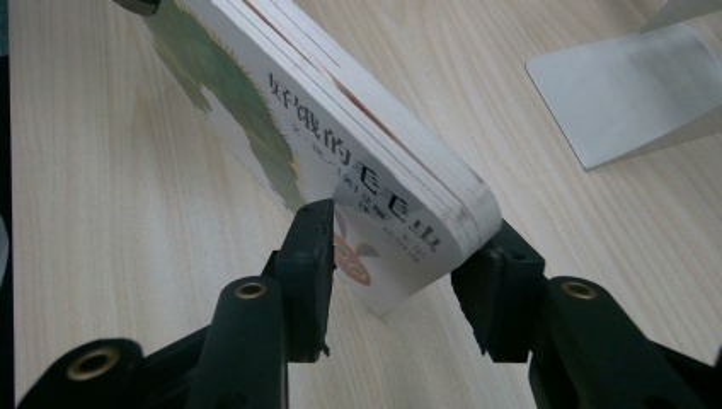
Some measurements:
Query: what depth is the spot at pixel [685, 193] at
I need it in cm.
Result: Roughly 21.7 cm.
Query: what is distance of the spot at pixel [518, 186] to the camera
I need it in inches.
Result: Roughly 8.3 in.
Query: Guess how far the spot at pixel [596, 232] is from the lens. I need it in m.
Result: Roughly 0.204 m.
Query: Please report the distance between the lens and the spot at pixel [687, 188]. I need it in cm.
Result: Roughly 21.8 cm.
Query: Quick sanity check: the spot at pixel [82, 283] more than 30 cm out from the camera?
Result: No.
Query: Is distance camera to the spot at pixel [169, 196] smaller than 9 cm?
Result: No.
